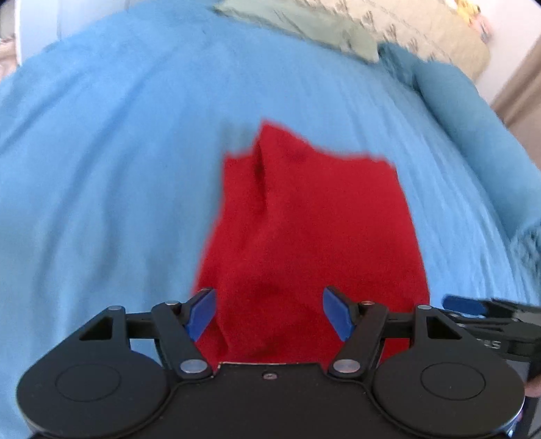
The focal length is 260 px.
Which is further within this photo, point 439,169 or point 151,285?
point 439,169

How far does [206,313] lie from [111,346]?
6.0 cm

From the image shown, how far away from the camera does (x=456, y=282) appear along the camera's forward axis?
301 millimetres

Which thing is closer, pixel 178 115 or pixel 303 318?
pixel 303 318

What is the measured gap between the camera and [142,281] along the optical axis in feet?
0.572

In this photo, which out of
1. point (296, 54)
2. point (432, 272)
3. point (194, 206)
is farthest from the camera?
point (296, 54)

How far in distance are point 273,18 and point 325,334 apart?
1026 mm

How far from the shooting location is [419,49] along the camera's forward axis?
1085mm

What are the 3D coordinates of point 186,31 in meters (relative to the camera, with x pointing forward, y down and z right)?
(0.507, -0.484, -0.212)

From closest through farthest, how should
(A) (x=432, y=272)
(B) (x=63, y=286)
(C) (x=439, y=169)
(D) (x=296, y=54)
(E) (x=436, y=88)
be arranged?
(B) (x=63, y=286), (A) (x=432, y=272), (C) (x=439, y=169), (D) (x=296, y=54), (E) (x=436, y=88)

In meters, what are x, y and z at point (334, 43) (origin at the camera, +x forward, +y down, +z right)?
(0.830, -0.701, 0.250)

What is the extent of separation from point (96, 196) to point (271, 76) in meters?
0.409

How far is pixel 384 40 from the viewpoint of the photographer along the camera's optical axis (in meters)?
1.087

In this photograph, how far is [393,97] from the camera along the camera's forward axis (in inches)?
27.89

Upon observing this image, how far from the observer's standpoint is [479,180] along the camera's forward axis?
1.844ft

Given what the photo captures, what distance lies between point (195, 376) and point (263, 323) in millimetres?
124

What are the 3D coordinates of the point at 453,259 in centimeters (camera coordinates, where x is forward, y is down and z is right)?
(32.9, 5.8, 28.6)

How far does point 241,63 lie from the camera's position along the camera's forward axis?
0.462 metres

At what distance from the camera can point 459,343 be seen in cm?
5.8

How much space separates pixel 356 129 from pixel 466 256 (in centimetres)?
30.4

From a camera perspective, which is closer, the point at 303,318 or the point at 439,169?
the point at 303,318

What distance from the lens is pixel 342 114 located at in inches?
18.30

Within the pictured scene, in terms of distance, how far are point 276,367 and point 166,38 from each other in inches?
25.17
